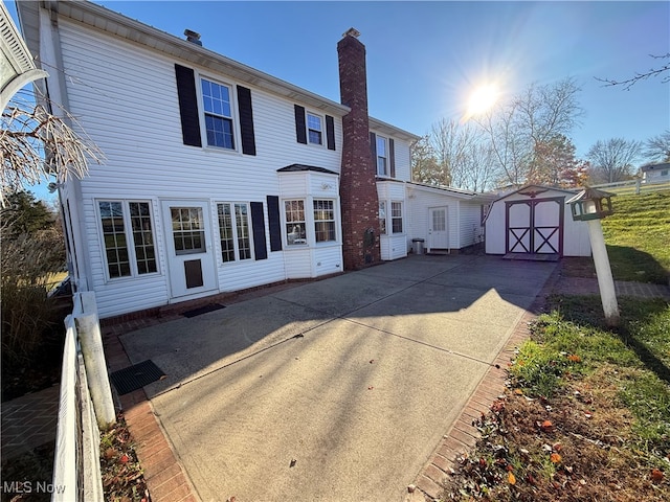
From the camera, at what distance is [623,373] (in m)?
3.04

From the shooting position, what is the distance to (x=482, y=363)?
3529 millimetres

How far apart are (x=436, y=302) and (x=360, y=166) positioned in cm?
625

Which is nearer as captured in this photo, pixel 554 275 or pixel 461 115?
pixel 554 275

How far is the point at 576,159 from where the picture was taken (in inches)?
1153

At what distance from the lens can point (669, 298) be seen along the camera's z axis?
16.8 ft

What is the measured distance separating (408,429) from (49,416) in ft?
12.8

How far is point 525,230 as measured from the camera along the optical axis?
11.6m

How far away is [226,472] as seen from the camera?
7.07 feet

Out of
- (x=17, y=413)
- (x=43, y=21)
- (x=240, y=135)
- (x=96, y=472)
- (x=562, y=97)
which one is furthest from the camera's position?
(x=562, y=97)

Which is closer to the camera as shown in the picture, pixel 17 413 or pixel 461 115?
pixel 17 413

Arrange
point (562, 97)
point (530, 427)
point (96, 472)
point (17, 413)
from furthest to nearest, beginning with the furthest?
1. point (562, 97)
2. point (17, 413)
3. point (530, 427)
4. point (96, 472)

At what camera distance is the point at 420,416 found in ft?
8.70

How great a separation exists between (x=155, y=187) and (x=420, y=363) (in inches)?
256

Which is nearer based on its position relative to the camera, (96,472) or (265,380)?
(96,472)

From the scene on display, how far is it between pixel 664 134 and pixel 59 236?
153 feet

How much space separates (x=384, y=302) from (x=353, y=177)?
18.4 feet

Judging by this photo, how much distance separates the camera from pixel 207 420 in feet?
9.03

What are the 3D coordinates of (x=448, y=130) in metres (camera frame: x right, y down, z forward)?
(10.83, -11.52, 25.97)

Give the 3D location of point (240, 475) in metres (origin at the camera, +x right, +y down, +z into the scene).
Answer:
(-0.74, 1.75, 2.12)

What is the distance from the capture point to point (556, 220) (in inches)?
428

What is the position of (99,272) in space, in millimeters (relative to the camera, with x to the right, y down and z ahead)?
(-4768, 435, 5527)

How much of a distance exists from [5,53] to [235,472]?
112 inches
